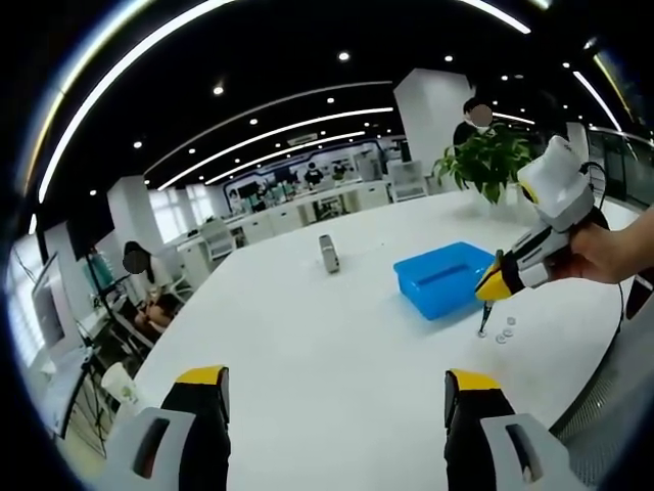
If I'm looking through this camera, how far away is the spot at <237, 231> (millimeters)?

2836 millimeters

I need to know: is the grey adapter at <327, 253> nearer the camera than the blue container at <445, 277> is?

no

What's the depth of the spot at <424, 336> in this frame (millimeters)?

276 millimeters

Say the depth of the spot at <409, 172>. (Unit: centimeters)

275.0 centimeters

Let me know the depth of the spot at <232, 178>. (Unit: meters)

4.762 meters

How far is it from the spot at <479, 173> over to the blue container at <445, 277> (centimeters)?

45.6 centimeters

